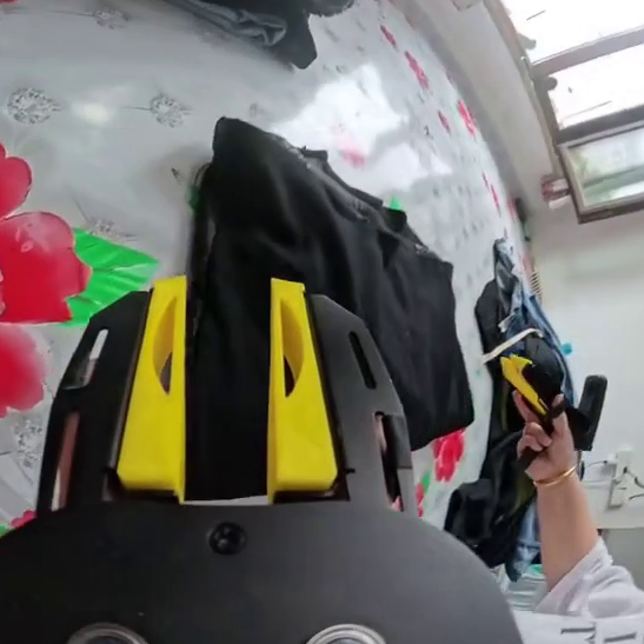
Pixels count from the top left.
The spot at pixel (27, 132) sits 15 cm from the camera.
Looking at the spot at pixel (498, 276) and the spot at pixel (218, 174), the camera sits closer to the spot at pixel (218, 174).
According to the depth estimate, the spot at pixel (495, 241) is 123 cm from the camera.
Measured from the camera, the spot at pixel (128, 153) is 21 cm away.
